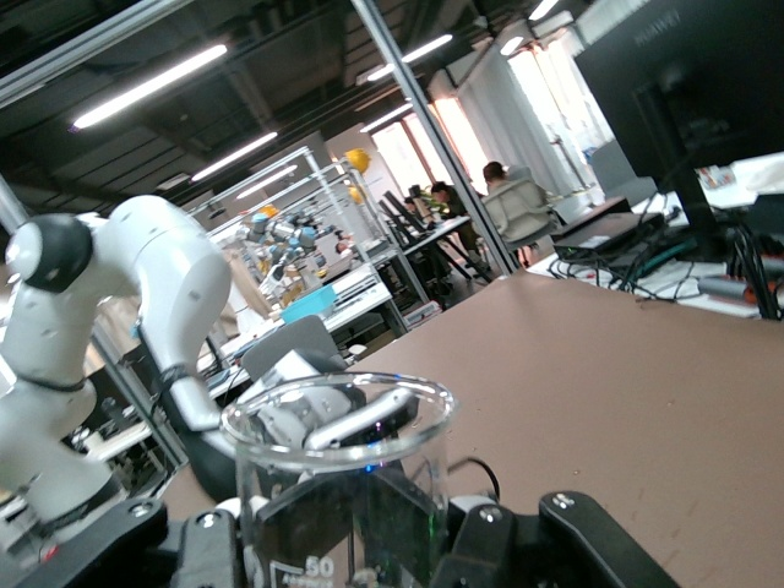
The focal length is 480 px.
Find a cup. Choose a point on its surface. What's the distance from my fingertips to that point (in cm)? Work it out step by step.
Where the fingertips would meet: pixel (363, 468), depth ≈ 16.4 cm
Cup: pixel (341, 452), depth ≈ 9.5 cm
Ahead = object depth − fingertip depth = 9.5 − 16.4 = -6.9 cm
Right of the fingertips ≈ 0.0 cm
Down from the fingertips ≈ -2.8 cm
Total distance = √(ahead² + right² + down²) = √((-6.9)² + 0.0² + (-2.8)²) = 7.4 cm
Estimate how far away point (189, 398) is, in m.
0.48
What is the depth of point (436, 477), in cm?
10.6
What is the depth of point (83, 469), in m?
0.74
